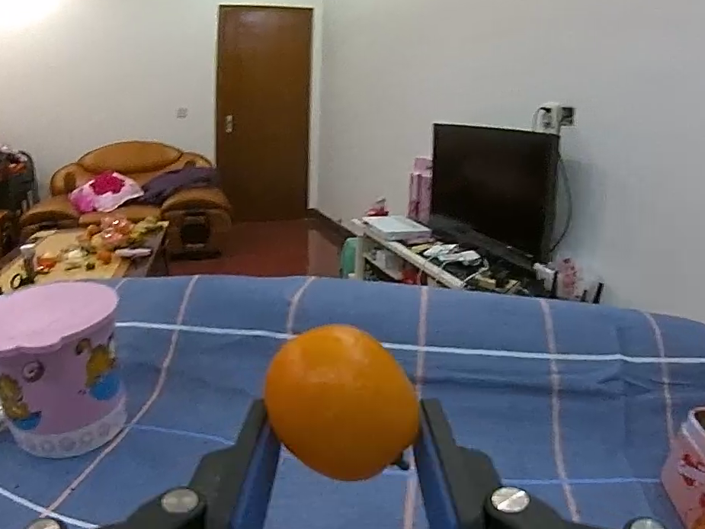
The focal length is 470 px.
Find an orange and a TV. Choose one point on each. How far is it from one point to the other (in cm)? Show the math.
Orange: at (339, 398), depth ≈ 9.9 cm
TV: at (495, 177), depth ≈ 166.9 cm
Gap in the image plane ≈ 73.9 cm
Depth gap = 166.9 - 9.9 = 157.0 cm
Distance = √(gap in the image plane² + depth gap²) = √(73.9² + 157.0²) = 173.5 cm
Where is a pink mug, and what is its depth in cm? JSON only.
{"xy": [46, 343], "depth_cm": 20.4}
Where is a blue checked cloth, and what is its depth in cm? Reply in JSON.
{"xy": [530, 398], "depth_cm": 27.6}
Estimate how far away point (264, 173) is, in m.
4.224
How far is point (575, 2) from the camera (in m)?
1.278
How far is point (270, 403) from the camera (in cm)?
10.7
